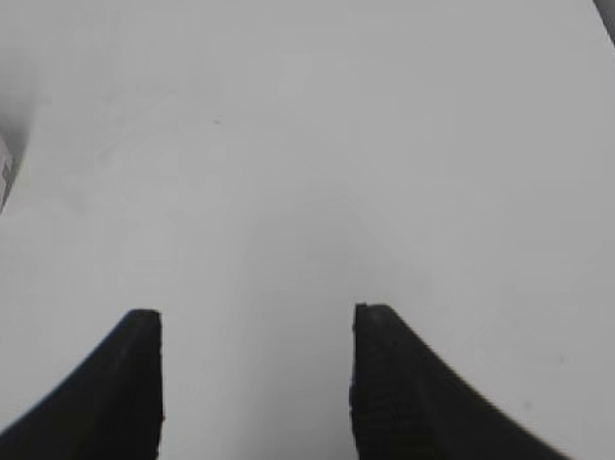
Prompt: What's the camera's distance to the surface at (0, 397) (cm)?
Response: About 34.6cm.

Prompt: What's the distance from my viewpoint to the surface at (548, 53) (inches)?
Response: That's 20.7in.

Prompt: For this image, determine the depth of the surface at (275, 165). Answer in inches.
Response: The camera is 17.6in from the surface at (275, 165).

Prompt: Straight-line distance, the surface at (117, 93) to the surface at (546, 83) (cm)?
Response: Roughly 32.5cm in a straight line.

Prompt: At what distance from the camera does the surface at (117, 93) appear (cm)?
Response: 47.7cm from the camera.

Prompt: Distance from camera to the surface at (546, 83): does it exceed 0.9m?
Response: No

